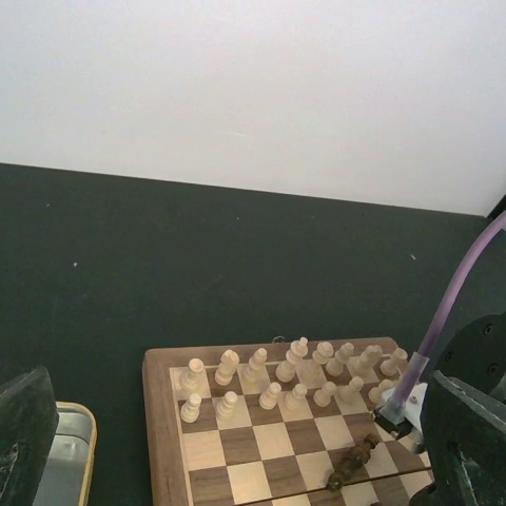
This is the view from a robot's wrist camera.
**Robot, is the small dark pawn under 20 centimetres from your finger tips?**
Nope

**If the gripper moves 20 centimetres in the direction it points, is it still short of the board at (276, 455), or not?**
Nope

**Across and up/down, how far is the board at (276, 455) from where the TCP is pointing? No need to be exact. Don't use digits.**
Right three centimetres and down twenty-three centimetres

